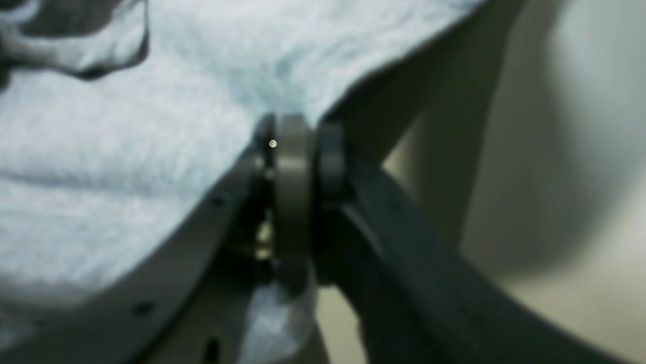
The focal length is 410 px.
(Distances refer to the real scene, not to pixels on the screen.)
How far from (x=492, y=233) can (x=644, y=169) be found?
0.056m

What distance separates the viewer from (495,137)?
165mm

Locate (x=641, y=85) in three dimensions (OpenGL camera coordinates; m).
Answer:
(0.116, 0.035, -0.154)

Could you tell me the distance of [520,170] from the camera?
0.531ft

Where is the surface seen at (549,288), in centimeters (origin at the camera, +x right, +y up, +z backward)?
(8.3, -3.9, -15.5)

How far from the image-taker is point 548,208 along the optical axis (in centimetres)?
15.8

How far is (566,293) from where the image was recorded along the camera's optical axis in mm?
154

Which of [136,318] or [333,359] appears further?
[333,359]

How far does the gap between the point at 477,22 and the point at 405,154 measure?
0.062m

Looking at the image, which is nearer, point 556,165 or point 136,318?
point 136,318

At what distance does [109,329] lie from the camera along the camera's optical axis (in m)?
0.052

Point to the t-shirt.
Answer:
(49, 143)

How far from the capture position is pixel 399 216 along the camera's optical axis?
0.077 meters

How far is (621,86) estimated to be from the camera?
0.156 m

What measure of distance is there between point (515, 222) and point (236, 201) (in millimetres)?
120

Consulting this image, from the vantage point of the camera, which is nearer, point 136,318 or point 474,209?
point 136,318

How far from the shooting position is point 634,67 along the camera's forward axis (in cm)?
15.5
